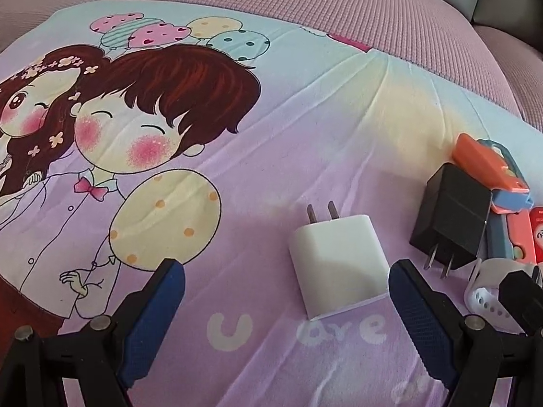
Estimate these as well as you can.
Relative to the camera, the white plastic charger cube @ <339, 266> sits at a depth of 12.8 centimetres.
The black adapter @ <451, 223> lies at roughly 14.4 centimetres from the camera.
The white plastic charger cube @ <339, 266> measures 4.3 centimetres across.
